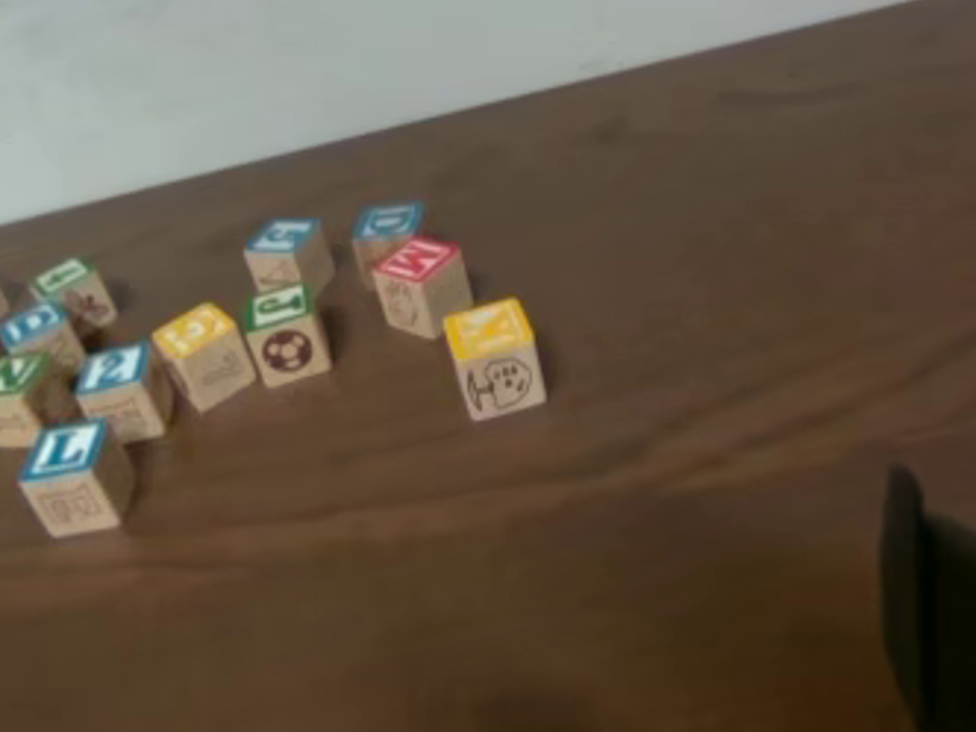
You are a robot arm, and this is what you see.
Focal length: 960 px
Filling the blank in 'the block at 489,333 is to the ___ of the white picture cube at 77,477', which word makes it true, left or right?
right
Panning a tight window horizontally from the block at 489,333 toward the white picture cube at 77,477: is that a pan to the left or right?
left
